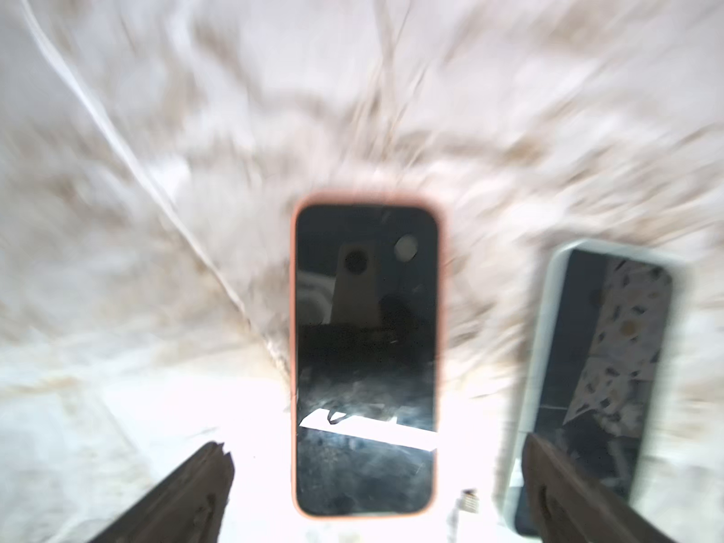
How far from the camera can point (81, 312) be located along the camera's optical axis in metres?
0.150

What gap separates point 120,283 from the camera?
0.150 meters

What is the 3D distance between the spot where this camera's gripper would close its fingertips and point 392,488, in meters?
0.071

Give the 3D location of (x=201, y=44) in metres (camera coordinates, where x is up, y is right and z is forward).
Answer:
(0.099, -0.074, 0.149)

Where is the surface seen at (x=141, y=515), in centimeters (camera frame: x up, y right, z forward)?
(-4.9, -4.7, 6.6)

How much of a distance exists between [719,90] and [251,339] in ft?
0.910

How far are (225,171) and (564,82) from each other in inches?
6.94

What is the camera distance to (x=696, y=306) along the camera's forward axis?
16.1 cm

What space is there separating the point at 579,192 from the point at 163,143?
0.209 m

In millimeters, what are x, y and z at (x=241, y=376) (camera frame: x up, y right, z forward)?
(-49, -59, 153)

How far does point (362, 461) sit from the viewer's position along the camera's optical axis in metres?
0.145

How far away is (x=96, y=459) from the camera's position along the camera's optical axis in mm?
152

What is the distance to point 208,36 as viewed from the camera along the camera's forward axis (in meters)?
0.149

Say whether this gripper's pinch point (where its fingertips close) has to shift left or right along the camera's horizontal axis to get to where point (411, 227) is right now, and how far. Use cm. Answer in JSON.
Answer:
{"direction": "right", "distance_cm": 1.9}

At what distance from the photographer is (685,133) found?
0.521 ft

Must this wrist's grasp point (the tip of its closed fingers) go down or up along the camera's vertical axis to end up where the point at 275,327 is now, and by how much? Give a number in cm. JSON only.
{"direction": "up", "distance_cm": 2.7}

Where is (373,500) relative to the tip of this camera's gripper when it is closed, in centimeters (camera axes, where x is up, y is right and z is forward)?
(-5.2, 0.1, 5.2)

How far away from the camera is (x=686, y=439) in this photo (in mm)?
162

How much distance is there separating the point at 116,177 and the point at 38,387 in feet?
0.331

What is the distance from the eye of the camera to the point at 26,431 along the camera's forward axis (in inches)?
5.95

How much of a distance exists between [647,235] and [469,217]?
101 millimetres

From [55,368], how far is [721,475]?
0.364 m
